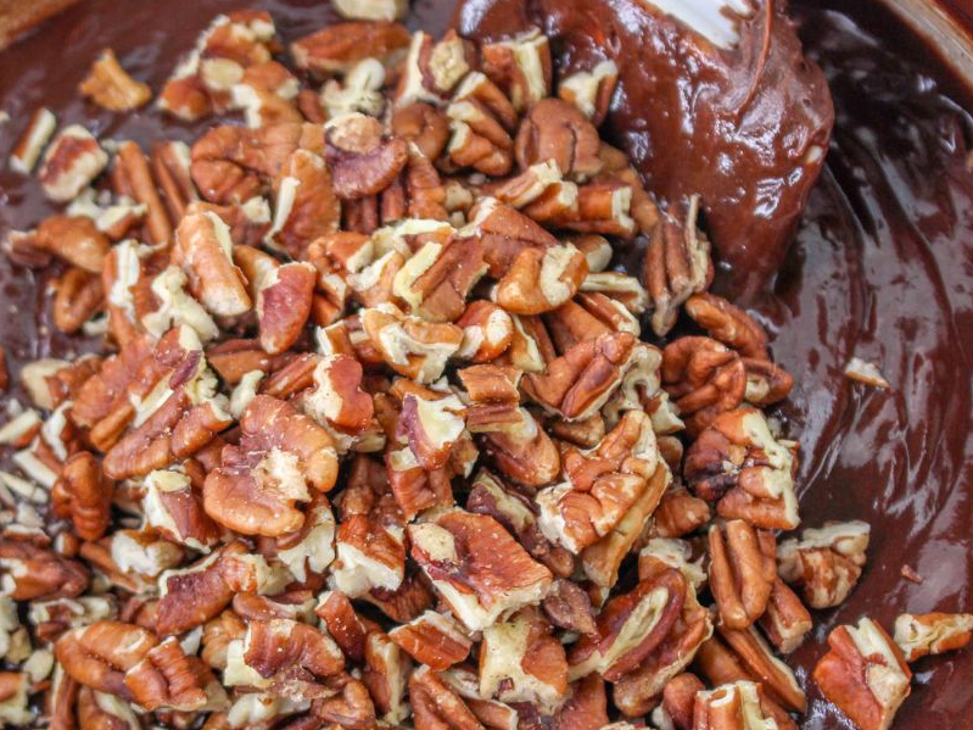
### What is the depth value of the pecan half located at [477, 567], in cm? A rough figure will do. Reply in plain English.
Its depth is about 25 cm.

### is the pecan half located at [477, 567] over 2.6 cm wide
(yes/no)
No

### Need to know how long the pecan half located at [477, 567] is before moving on. I need it in cm. A rough figure will do. Reply in plain English.
I'd guess 2 cm.

